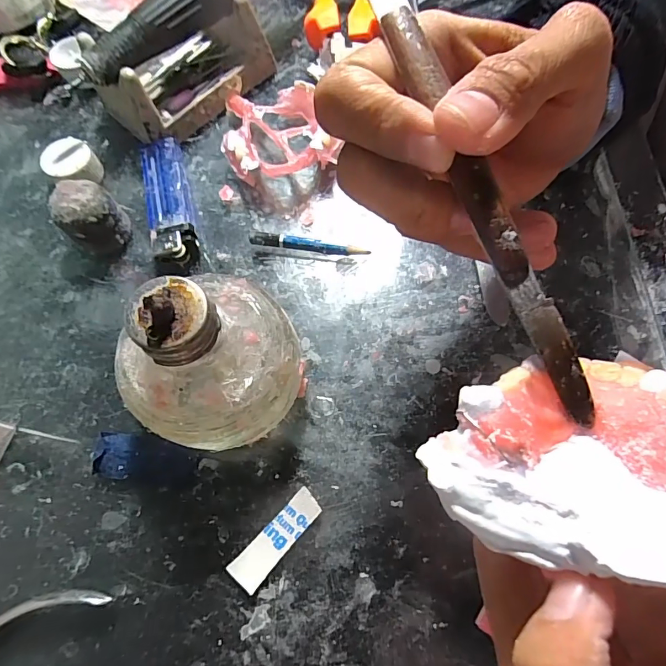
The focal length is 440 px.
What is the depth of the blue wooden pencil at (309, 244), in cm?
24.2
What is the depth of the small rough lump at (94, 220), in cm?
23.6
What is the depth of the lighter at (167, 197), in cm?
25.0
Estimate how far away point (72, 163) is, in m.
0.247
